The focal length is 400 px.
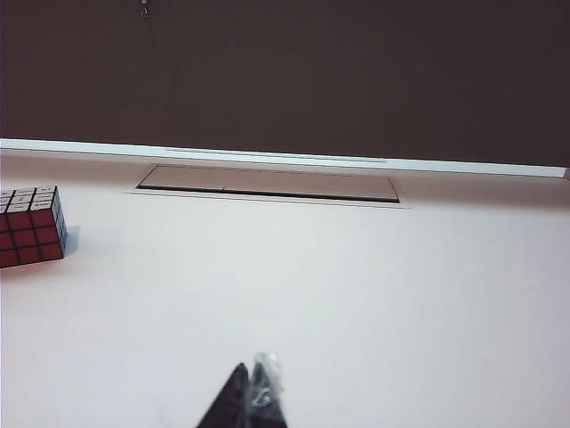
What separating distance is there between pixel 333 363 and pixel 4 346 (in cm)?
24.8

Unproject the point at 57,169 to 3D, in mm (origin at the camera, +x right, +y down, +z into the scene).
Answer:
(-356, -65, 623)

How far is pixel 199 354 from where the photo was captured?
0.307m

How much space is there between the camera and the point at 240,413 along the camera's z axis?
0.273ft

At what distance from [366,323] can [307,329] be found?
0.052 m

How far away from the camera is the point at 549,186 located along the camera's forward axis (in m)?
0.640

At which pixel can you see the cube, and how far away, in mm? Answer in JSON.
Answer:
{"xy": [33, 227], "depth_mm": 387}

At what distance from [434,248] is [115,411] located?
350 mm

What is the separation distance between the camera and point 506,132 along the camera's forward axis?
635mm

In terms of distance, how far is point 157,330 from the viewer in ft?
1.073

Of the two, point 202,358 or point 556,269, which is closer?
point 202,358

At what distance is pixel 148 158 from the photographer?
2.240ft

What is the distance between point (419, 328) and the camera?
343 mm

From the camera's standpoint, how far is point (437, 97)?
0.613m

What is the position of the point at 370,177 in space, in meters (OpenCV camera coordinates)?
(0.127, -0.055, 0.645)

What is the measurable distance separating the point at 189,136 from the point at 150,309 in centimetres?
37.6

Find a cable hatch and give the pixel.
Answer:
[268,185]

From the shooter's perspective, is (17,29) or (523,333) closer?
(523,333)

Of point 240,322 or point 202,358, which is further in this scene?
point 240,322
